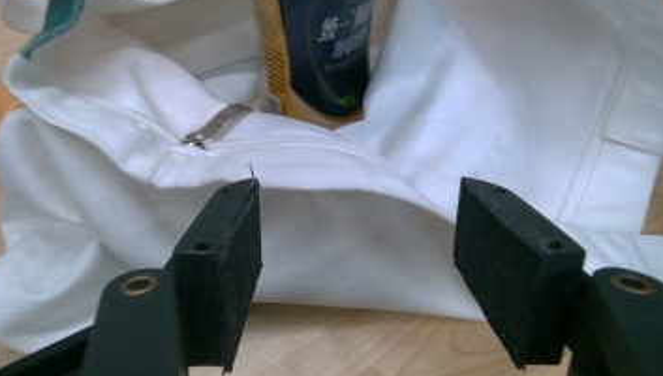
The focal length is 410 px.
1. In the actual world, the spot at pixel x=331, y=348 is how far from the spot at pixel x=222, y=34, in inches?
Approx. 7.0 inches.
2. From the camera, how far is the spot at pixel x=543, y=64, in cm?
Approx. 22.1 centimetres.
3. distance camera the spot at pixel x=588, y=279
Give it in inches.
Approx. 2.7 inches.
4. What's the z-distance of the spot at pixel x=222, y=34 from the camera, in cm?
Approx. 23.2 centimetres.
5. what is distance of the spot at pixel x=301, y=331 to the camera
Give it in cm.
Approx. 17.2 centimetres.
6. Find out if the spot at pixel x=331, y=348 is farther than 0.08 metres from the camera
Yes.
